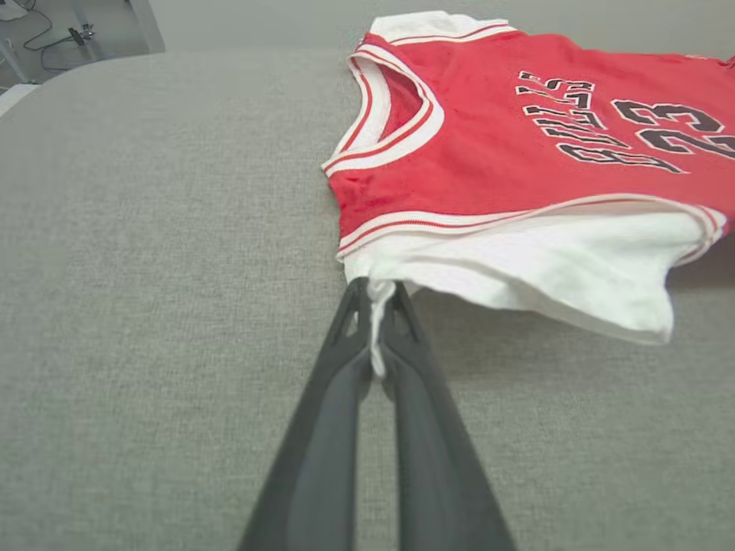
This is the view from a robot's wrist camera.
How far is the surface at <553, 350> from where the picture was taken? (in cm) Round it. 18 cm.
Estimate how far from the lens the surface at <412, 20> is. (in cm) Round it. 35 cm from the camera.
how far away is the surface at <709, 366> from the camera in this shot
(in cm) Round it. Approximately 18 cm.
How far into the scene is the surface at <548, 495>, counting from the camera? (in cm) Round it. Around 15 cm.
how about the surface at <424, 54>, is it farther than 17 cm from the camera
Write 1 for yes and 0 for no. 1
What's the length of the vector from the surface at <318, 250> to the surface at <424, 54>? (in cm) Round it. Around 23 cm, point to point.
